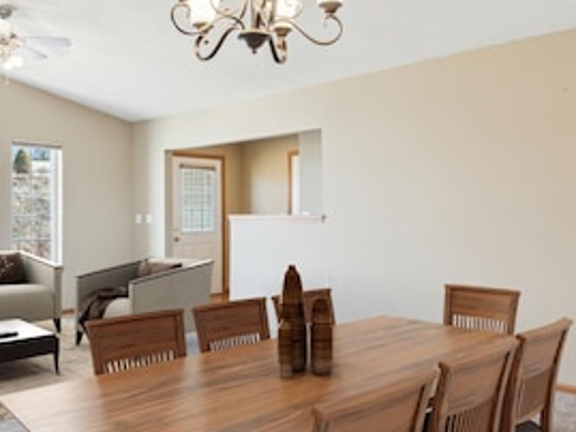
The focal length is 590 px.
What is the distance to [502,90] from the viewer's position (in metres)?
4.15

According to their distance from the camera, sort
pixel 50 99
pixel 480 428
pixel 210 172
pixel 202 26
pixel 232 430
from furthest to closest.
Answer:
1. pixel 210 172
2. pixel 50 99
3. pixel 202 26
4. pixel 480 428
5. pixel 232 430

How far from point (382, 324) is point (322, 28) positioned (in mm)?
2317

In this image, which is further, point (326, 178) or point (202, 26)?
point (326, 178)

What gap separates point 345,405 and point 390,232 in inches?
145

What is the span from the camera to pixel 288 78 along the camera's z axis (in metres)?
5.35

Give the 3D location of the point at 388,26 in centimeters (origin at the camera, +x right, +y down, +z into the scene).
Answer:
(69, -132, 413)

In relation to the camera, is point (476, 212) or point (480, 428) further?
point (476, 212)

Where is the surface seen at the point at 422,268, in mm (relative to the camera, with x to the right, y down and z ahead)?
(1038, 409, 4597)

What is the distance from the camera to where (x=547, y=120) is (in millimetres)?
3950

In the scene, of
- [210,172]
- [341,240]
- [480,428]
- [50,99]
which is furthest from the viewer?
[210,172]

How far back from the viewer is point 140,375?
6.53 feet

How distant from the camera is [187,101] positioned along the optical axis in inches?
251

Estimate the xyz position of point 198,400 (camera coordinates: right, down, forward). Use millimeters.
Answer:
(-271, 554, 1748)

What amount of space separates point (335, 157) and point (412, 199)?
0.89 meters

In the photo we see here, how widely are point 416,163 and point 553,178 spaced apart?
3.39 feet

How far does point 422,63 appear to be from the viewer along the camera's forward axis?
4584mm

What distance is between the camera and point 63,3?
4.34 metres

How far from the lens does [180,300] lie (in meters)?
5.29

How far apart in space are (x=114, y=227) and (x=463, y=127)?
478 cm

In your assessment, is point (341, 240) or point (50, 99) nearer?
point (341, 240)

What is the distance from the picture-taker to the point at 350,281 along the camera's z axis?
511 cm

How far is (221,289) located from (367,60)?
444 cm
